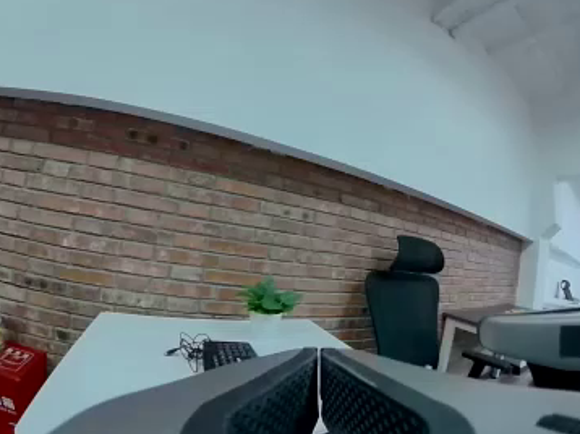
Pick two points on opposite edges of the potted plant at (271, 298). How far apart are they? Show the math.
Actual span ≈ 14.0 cm
Opposite edges: (248, 311), (287, 291)
Span in pixels = √((287 − 248)² + (311 − 291)²) = 44 px
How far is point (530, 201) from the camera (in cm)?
203.2
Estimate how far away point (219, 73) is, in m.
0.749
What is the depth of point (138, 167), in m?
0.755
